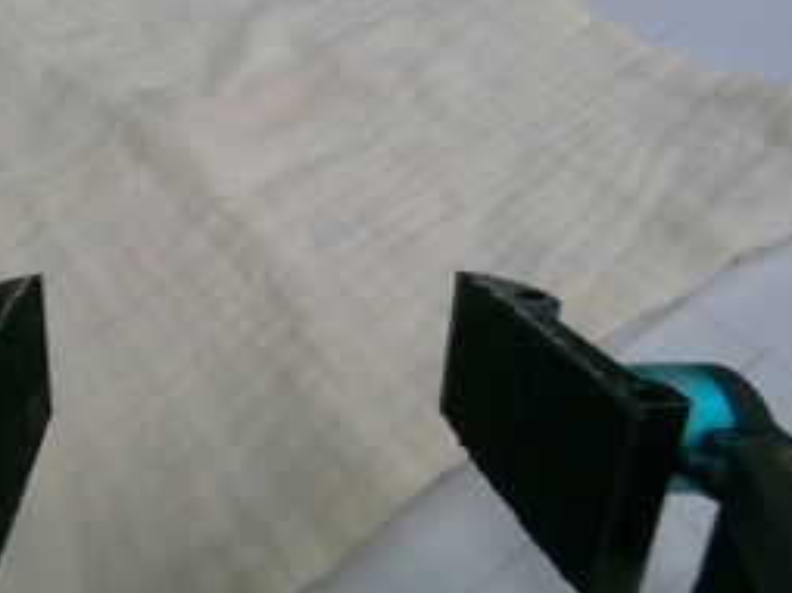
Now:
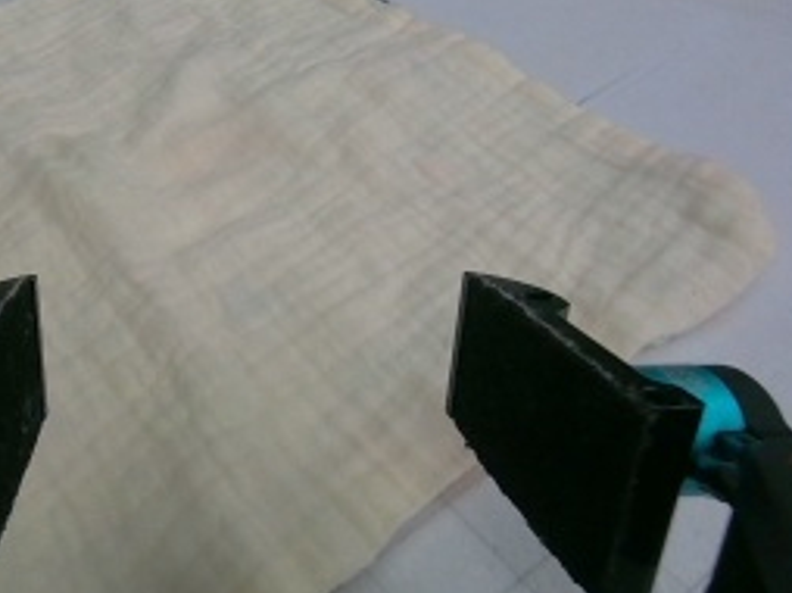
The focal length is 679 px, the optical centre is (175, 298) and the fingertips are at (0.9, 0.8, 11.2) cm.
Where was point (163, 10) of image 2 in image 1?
out of view
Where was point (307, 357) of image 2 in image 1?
[396, 276]
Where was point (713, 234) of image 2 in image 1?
out of view
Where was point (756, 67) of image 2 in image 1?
out of view
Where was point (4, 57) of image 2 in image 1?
[77, 21]
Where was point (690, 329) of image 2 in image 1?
[780, 241]
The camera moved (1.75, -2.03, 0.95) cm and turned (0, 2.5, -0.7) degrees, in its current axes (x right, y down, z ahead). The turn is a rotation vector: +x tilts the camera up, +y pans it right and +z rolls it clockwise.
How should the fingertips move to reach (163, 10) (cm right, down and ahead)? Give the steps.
Same point in image 1: out of view, so can't triangulate
Depth ≈ 29.6 cm
Right of the camera = (x - centre x) × depth / focal length = (163 - 175) × 29.6 / 679 = -0.5 cm
Down from the camera = (y - centre y) × depth / focal length = (10 - 298) × 29.6 / 679 = -12.6 cm
From the fingertips = (right, down, depth) - fingertips = (-0.5, -12.6, 29.6) - (0.9, 0.8, 11.2) = (-1.4, -13.4, 18.4) cm
Would the fingertips close on that exact spot? no
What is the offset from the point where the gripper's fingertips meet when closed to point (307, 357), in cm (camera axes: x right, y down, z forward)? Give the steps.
Same point in image 1: (396, 276)
Lens distortion: small
Without the rotation = (396, 276) rotated by (0, -2.5, 0.7) degrees = (364, 279)
Disparity in y = 279 - 357 = -78 px
Pixels from centre = 279 - 298 = -19 px
Depth = (focal length × move down - pixels from centre × move ahead) / disparity = (679 × (-2.03) - (-19) × 0.95) / (-78) = (-1378.37 - (-18.05)) / (-78) = -1360.32 / (-78) = 17.4 cm
Right of the camera = (x - centre x) × depth / focal length = (307 - 175) × 17.4 / 679 = 3.4 cm
Down from the camera = (y - centre y) × depth / focal length = (357 - 298) × 17.4 / 679 = 1.5 cm
From the fingertips = (right, down, depth) - fingertips = (3.4, 1.5, 17.4) - (0.9, 0.8, 11.2) = (2.5, 0.7, 6.2) cm
Would the fingertips close on that exact spot? no
